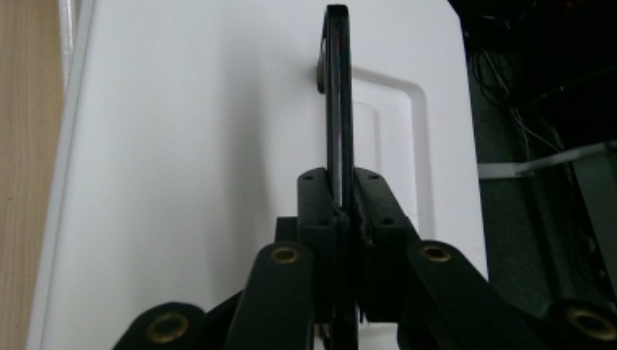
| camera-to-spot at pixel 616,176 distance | 1.27 meters |
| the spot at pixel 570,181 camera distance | 1.69 meters |
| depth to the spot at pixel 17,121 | 0.27 meters |
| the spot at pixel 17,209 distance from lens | 0.25 meters |
